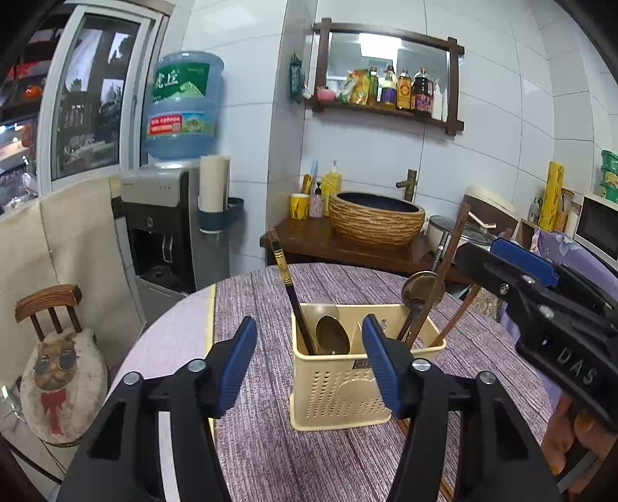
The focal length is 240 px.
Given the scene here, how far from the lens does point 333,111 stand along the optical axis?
3.240 feet

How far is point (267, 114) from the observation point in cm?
69.8

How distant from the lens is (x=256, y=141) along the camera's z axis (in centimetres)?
74.6

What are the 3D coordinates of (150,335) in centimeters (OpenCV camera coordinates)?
(-28.0, 13.5, 33.4)

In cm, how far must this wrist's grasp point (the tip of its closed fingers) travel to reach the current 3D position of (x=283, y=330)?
29.0

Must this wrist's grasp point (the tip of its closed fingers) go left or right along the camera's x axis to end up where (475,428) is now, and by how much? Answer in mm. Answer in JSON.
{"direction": "right", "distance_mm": 53}

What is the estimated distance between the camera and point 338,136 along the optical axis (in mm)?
1033

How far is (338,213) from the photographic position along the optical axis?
815 mm

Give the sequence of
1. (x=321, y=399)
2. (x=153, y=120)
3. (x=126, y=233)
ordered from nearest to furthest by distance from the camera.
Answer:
(x=321, y=399)
(x=153, y=120)
(x=126, y=233)

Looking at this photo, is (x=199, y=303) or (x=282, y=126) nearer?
(x=199, y=303)

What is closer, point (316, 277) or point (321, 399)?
point (321, 399)

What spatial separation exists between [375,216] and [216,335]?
58.0cm

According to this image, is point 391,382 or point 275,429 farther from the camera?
point 275,429

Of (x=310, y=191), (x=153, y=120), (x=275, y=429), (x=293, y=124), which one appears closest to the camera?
(x=275, y=429)

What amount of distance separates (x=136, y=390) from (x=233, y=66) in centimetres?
98.3

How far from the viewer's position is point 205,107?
590 millimetres

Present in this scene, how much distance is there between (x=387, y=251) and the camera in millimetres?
784

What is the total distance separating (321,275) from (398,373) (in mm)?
524

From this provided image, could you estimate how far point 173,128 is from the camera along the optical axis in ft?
1.81

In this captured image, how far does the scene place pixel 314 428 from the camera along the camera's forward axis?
0.775 feet

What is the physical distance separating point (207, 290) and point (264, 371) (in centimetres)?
24.7

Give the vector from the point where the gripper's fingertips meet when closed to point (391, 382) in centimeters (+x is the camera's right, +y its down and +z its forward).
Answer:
(3.1, 1.1, -5.4)

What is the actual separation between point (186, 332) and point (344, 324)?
0.29 m

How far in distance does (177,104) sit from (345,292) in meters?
0.73

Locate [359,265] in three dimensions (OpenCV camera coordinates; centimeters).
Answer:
(16.2, 2.0, 77.2)

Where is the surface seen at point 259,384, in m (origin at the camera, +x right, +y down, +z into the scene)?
(-0.070, 0.176, 0.295)

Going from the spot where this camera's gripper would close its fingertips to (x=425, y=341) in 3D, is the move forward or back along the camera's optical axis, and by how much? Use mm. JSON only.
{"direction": "forward", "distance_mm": 85}
